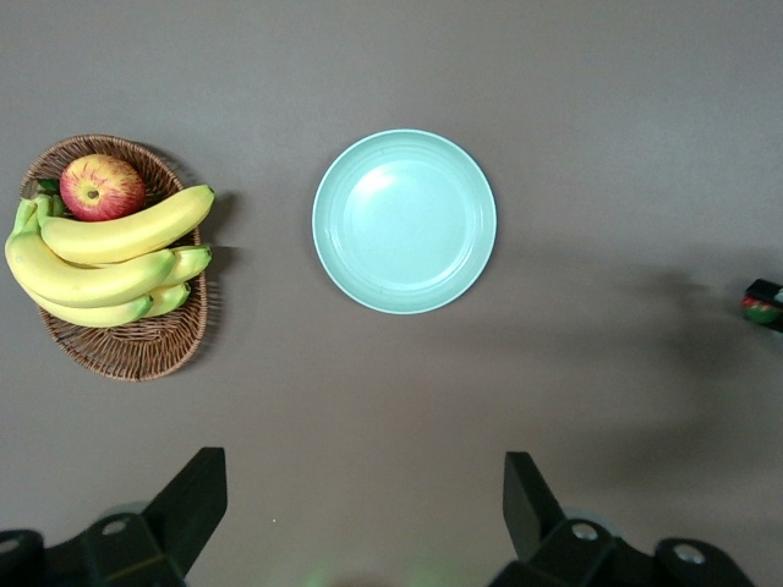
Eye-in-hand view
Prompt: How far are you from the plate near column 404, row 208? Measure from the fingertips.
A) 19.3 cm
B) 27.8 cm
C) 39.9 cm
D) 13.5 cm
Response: C) 39.9 cm

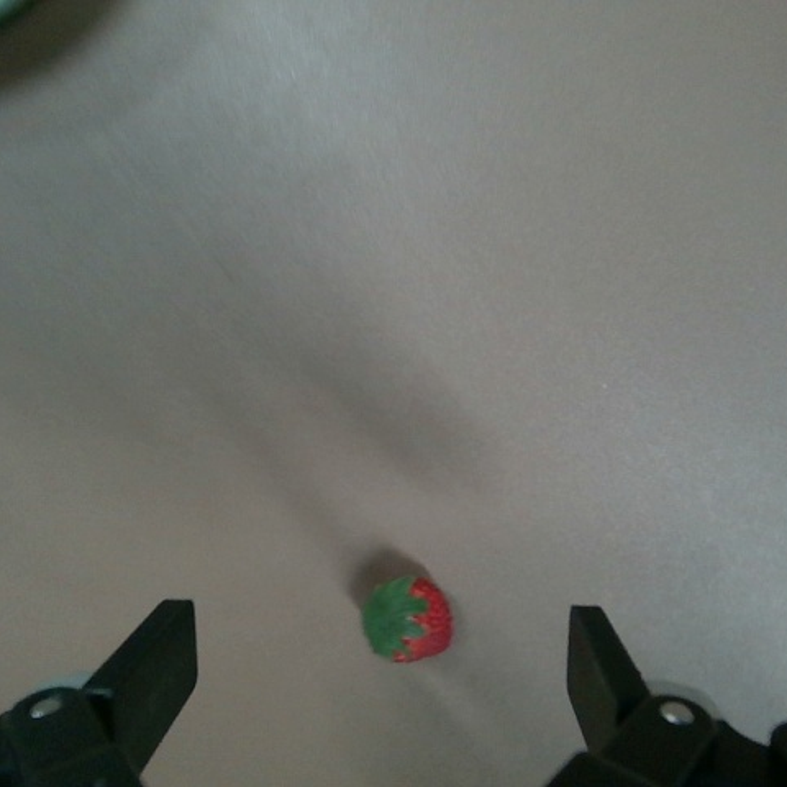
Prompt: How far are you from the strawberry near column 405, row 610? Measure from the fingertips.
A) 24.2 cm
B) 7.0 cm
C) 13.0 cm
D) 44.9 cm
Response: B) 7.0 cm

